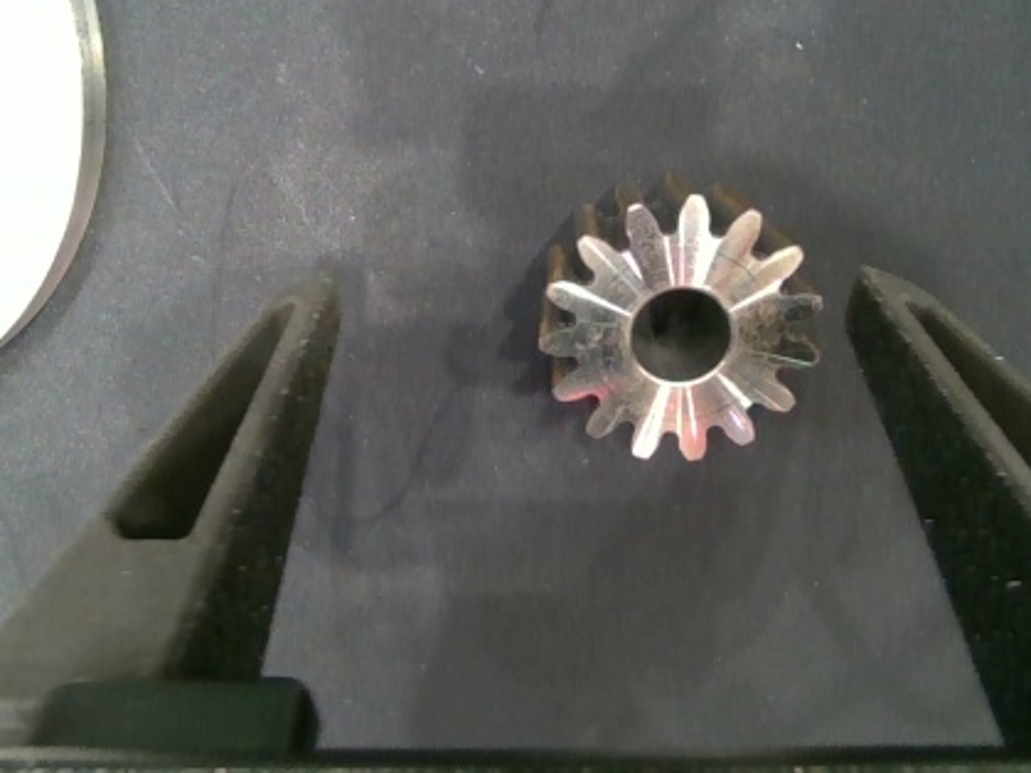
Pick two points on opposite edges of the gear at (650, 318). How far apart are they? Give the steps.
True size ≈ 3.6 cm
Edges: (543, 313), (789, 325)
Size in pixels = √((789 - 543)² + (325 - 313)²) = 246 px
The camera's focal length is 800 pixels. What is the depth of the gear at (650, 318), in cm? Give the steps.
Distance from the camera = focal length · true size / size in pixels = 800 · 3.6 / 246 = 11.7 cm
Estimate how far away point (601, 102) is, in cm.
13.3
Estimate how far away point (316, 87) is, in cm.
13.5
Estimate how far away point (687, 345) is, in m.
0.119
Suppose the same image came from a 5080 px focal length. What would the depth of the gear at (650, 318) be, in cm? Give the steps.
Distance from the camera = focal length · true size / size in pixels = 5080 · 3.6 / 246 = 74.3 cm
